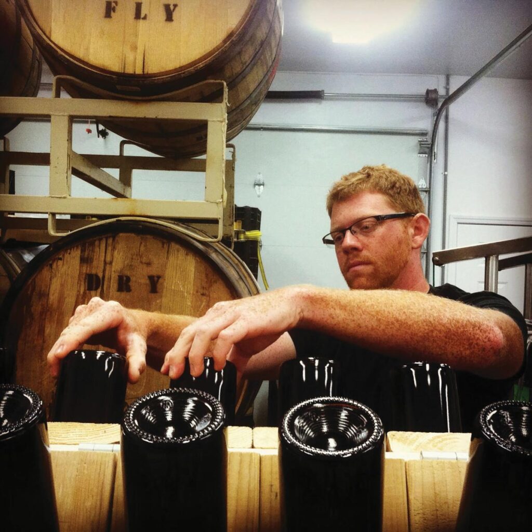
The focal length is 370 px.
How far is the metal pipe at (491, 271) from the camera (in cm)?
183.4
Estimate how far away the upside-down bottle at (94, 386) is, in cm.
58.4
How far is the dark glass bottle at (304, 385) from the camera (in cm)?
54.4
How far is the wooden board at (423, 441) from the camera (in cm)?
50.7
